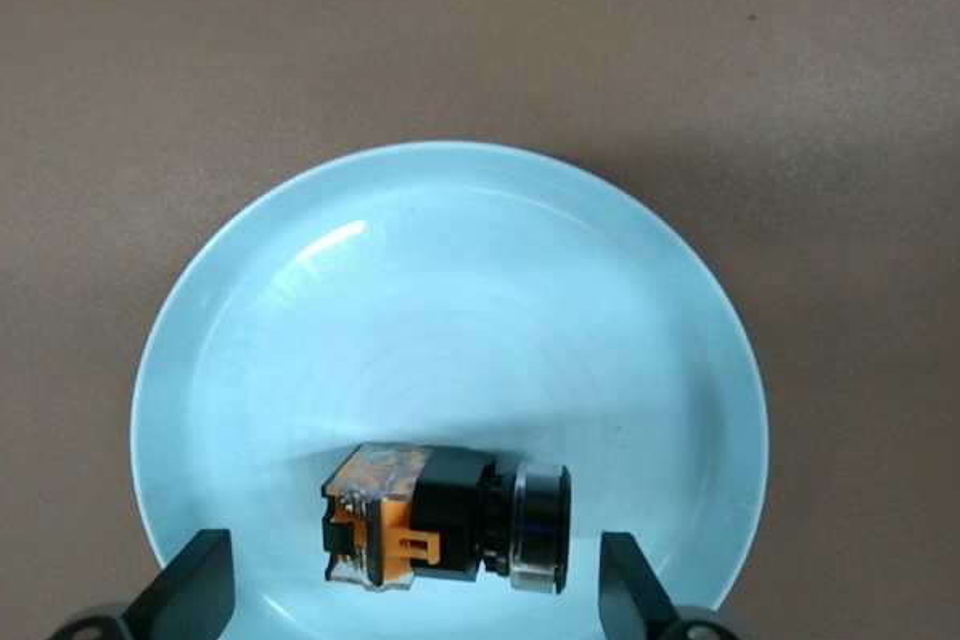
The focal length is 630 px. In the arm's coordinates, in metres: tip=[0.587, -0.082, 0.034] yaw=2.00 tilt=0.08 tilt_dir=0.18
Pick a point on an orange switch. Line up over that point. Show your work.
Orange switch: pixel (447, 518)
Spot straight below the gripper: (417, 558)
Error right in the picture ≈ 0.009 m
Error up in the picture ≈ 0.011 m
Picture right, in the arm's axes = (cos(yaw), sin(yaw)) = (cos(2.00), sin(2.00)) = (-0.416, 0.909)
Picture up, in the arm's axes = (-sin(yaw), cos(yaw)) = (-0.909, -0.416)
Move = error right × picture right + error up × picture up = 0.009 × (-0.416, 0.909) + 0.011 × (-0.909, -0.416) = (-0.014, 0.004) m
Goal = tip + move = (0.587, -0.082) + (-0.014, 0.004) = (0.573, -0.078) m
Length of the move = √((-0.014)² + 0.004²) = 0.015 m
Lined up before moving (within 0.02 m)? 0.015 < 0.02, so yes
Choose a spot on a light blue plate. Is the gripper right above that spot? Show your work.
Light blue plate: pixel (451, 275)
Spot straight below the gripper: (417, 558)
Error right in the picture ≈ 0.010 m
Error up in the picture ≈ 0.074 m
Picture right, in the arm's axes = (cos(yaw), sin(yaw)) = (cos(2.00), sin(2.00)) = (-0.416, 0.909)
Picture up, in the arm's axes = (-sin(yaw), cos(yaw)) = (-0.909, -0.416)
Move = error right × picture right + error up × picture up = 0.010 × (-0.416, 0.909) + 0.074 × (-0.909, -0.416) = (-0.071, -0.022) m
Goal = tip + move = (0.587, -0.082) + (-0.071, -0.022) = (0.516, -0.104) m
Length of the move = √((-0.071)² + (-0.022)²) = 0.074 m
Lined up (within 0.02 m)? 0.074 ≥ 0.02, so no
